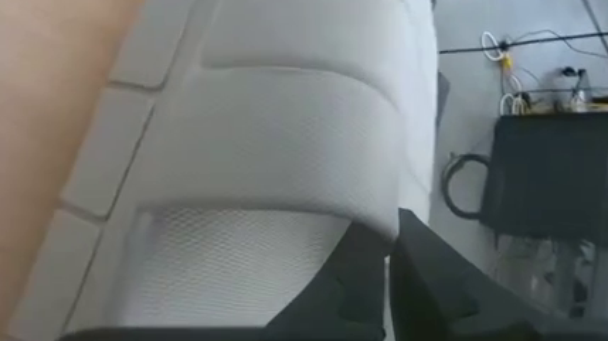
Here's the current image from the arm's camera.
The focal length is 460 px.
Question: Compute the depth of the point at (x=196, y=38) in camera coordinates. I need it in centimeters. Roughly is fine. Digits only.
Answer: 12

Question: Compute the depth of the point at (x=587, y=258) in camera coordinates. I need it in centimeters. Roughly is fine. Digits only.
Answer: 224

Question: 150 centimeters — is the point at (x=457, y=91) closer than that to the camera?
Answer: no

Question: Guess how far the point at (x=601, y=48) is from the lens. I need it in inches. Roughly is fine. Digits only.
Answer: 133

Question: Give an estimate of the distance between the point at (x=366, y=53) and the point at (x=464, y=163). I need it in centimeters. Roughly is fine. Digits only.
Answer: 203

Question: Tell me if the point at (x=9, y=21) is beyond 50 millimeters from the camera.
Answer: yes

